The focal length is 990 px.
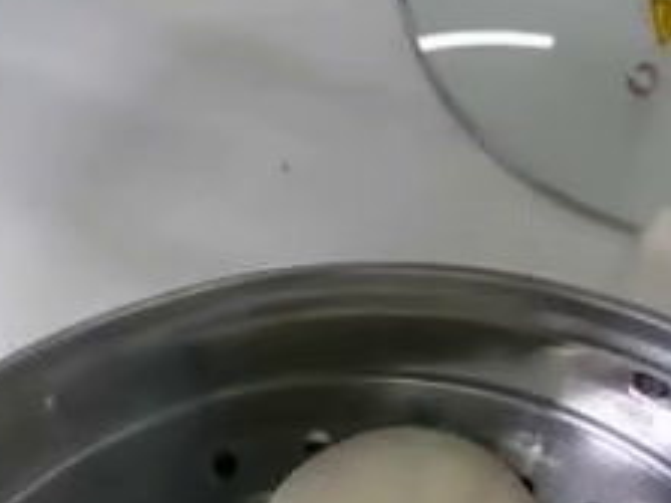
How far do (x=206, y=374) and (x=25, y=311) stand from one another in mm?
212

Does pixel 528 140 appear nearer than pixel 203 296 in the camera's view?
No

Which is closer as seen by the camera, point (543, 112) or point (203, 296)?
point (203, 296)

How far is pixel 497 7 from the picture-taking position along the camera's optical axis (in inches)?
18.50

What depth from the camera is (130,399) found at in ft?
0.709

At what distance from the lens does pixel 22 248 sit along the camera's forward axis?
0.425 meters

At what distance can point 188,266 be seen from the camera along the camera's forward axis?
0.426 metres

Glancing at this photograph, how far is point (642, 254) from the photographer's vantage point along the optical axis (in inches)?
16.85

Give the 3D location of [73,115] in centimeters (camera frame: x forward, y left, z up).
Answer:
(44.8, 11.6, 5.9)

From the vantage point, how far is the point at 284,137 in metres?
0.448

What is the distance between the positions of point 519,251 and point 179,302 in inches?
10.71

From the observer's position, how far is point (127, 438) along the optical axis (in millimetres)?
241

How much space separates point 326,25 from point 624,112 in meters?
0.142

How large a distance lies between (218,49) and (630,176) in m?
0.194

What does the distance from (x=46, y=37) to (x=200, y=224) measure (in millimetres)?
115

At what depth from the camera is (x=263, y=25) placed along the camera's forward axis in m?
0.468

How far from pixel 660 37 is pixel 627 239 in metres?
0.099

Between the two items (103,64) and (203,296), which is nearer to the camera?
(203,296)

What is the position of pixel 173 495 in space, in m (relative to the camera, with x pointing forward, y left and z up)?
(0.244, 0.041, -0.061)

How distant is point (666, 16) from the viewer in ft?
1.545

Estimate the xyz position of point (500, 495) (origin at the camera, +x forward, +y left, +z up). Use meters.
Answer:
(0.233, -0.040, -0.059)
